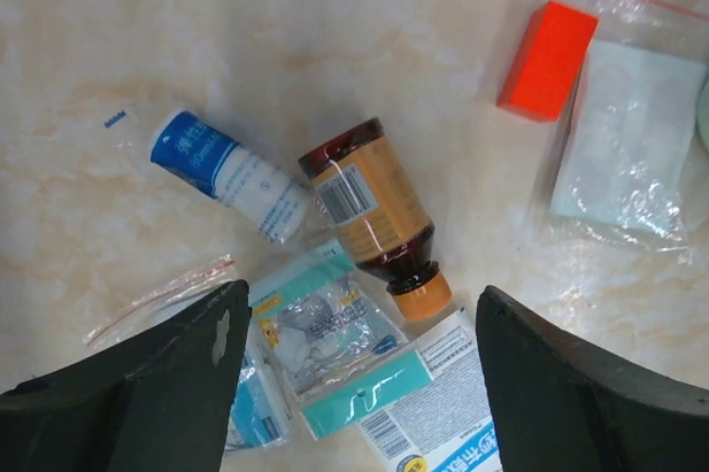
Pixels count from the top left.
**Question:** If a printer prints this photo starting from its top edge, which of the orange-red block seen at 547,64 or the orange cap seen at 422,302 gets printed first?
**Answer:** the orange-red block

**Question:** Which image half, left or right, should the arm drop a lid in so it shares a side with the orange-red block seen at 547,64?
**Answer:** right

**Question:** Suppose the orange-red block seen at 547,64 gets packed so it sits right over the brown bottle seen at 354,170. In the photo, does the orange-red block seen at 547,64 move right or left?
**Answer:** left

**Question:** If objects were handed over in order from the top of the image to the bottom, which of the orange-red block seen at 547,64 or the orange cap seen at 422,302 would be handed over last?
**Answer:** the orange cap

